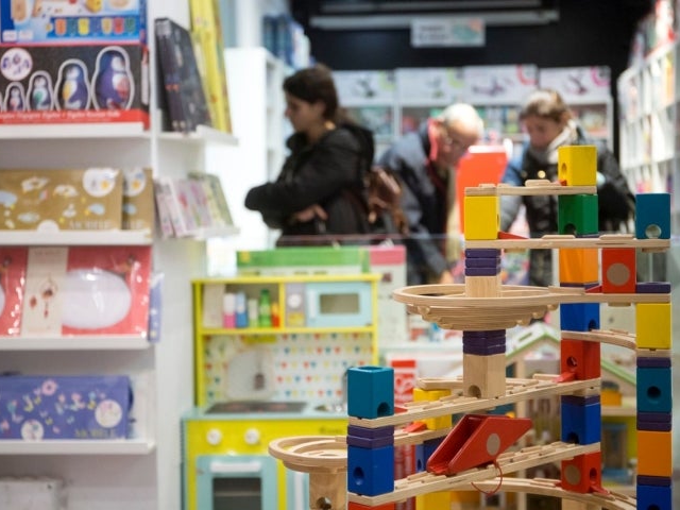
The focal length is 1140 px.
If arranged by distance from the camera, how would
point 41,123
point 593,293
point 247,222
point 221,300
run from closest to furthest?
point 593,293 → point 41,123 → point 221,300 → point 247,222

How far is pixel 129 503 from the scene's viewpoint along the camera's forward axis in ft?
12.5

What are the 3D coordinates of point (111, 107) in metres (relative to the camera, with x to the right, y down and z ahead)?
(-0.73, -0.47, 3.62)

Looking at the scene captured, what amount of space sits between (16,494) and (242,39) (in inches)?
178

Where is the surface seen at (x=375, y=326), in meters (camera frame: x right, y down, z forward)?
(0.13, 0.27, 4.31)

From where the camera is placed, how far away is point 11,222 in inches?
145

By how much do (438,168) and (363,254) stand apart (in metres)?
1.01

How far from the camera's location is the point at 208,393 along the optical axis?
4.39m

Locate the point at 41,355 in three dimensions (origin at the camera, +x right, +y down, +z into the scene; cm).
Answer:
(-100, 34, 381)

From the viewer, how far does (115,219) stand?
3626 mm

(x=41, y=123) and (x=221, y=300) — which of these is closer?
(x=41, y=123)

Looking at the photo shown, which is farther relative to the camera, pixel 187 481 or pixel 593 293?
pixel 187 481

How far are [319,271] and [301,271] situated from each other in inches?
2.8

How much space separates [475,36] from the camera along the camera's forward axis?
37.7 ft

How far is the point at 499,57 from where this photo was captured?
11.9 metres

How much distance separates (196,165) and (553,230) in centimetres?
157

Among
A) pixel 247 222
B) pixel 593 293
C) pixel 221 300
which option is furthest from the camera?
pixel 247 222

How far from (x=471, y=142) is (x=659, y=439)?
102 inches

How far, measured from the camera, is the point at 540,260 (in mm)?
4424

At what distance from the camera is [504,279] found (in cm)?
495

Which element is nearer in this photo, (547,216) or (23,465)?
(23,465)

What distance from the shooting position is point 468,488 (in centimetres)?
273

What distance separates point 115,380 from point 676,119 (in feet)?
22.2
